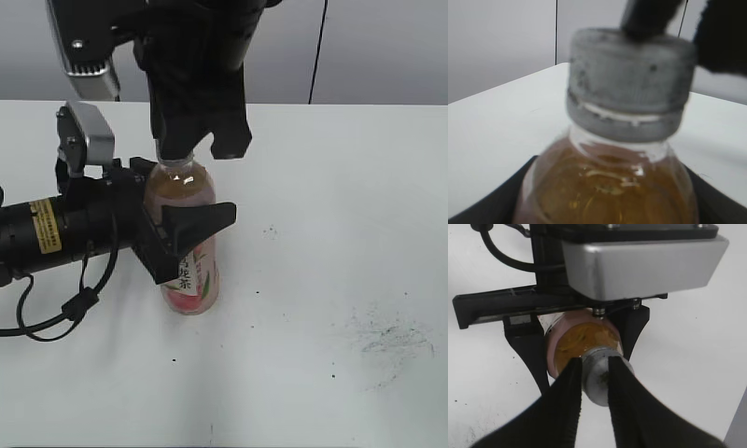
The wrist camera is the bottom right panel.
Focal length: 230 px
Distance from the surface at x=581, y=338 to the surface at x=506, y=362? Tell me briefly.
20.3 cm
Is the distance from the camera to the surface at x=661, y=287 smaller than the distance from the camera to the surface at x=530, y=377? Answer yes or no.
yes
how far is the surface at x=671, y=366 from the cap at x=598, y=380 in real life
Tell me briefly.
29.9 cm or so.
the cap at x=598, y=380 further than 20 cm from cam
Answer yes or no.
no
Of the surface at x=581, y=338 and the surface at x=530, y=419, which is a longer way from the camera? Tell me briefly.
The surface at x=581, y=338 is the farther one.
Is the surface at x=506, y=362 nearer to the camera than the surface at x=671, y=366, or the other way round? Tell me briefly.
The nearer one is the surface at x=506, y=362.
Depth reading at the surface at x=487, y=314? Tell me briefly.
Approximately 14.1 cm.
